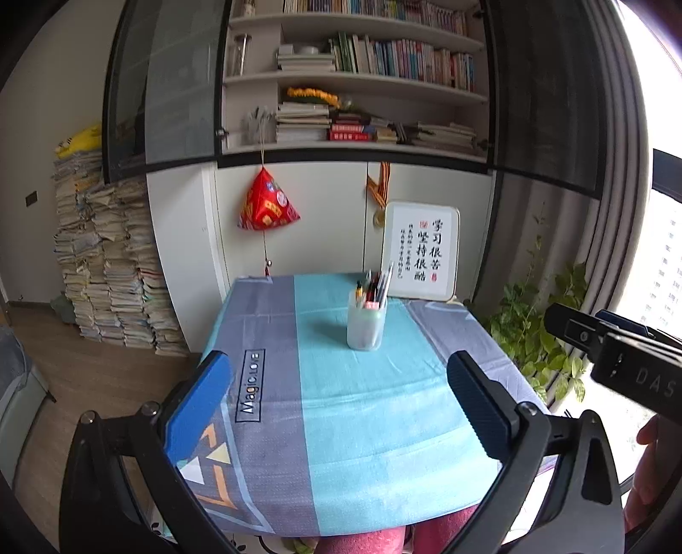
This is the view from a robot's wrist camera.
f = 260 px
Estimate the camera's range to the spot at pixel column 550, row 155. Roughly 58.3 centimetres from the viewpoint.
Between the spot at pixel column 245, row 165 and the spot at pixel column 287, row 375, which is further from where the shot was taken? I'd go with the spot at pixel column 245, row 165.
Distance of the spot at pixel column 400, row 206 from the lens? It's roughly 62.6 centimetres from the lens.
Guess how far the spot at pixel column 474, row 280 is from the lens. About 108.4 centimetres from the camera.
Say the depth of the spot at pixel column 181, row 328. I'd say 94.4 centimetres.
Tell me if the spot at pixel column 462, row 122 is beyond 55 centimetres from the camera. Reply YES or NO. YES
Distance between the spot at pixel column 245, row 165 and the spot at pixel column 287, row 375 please 69.4 centimetres
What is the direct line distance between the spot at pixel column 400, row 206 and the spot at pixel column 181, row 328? Close to 97.1 centimetres.
